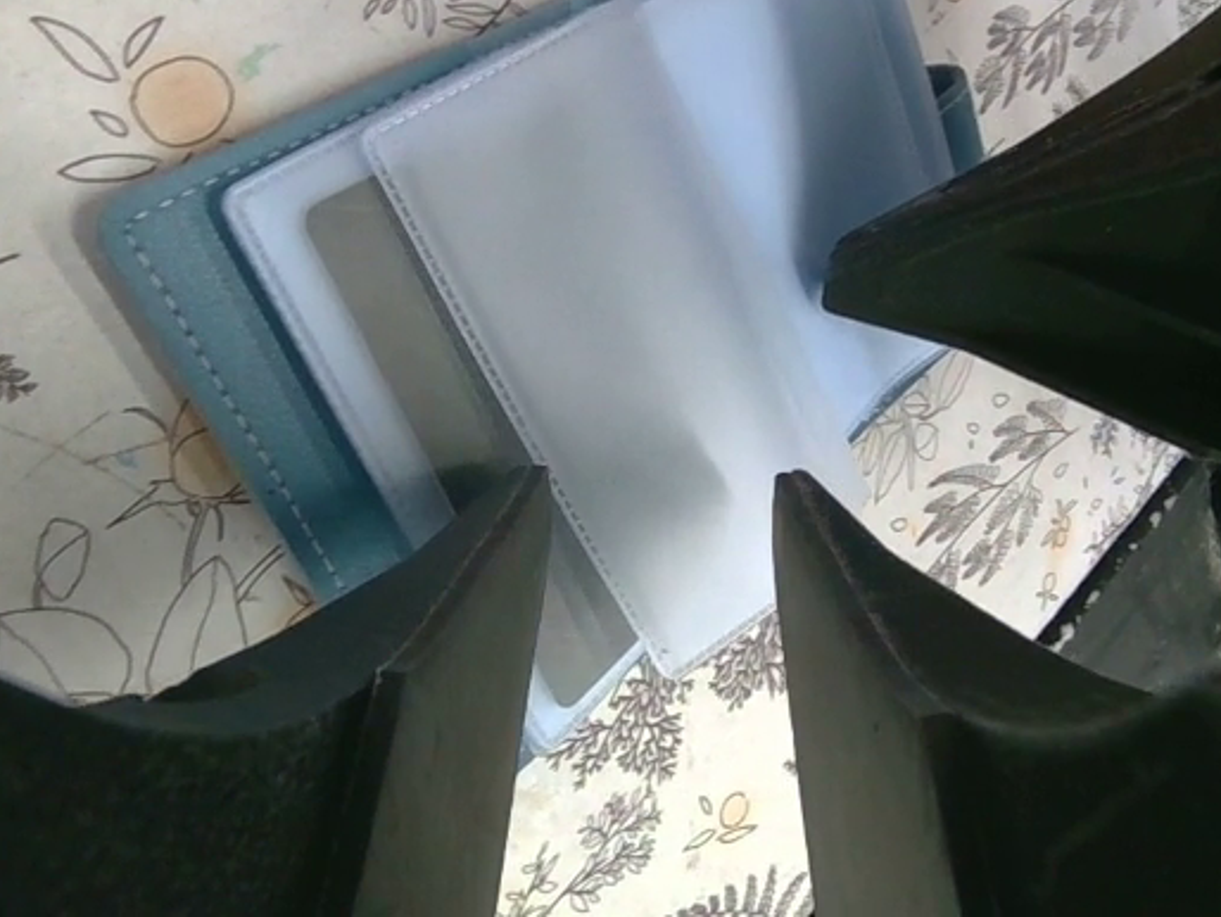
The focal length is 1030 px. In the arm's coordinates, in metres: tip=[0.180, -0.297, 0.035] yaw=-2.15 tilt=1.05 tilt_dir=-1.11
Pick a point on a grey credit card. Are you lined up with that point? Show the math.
Grey credit card: pixel (367, 324)
Spot straight below the gripper: (592, 473)
Offset right in the picture: about -0.038 m
Offset up in the picture: about 0.023 m
Picture right, in the arm's axes = (cos(yaw), sin(yaw)) = (cos(-2.15), sin(-2.15)) = (-0.547, -0.837)
Picture up, in the arm's axes = (-sin(yaw), cos(yaw)) = (0.837, -0.547)
Move = offset right * picture right + offset up * picture up = -0.038 * (-0.547, -0.837) + 0.023 * (0.837, -0.547) = (0.040, 0.019) m
Goal = tip + move = (0.180, -0.297) + (0.040, 0.019) = (0.220, -0.278) m
Length of the move = sqrt(0.040^2 + 0.019^2) = 0.044 m
Lined up (within 0.02 m)? 0.044 >= 0.02, so no
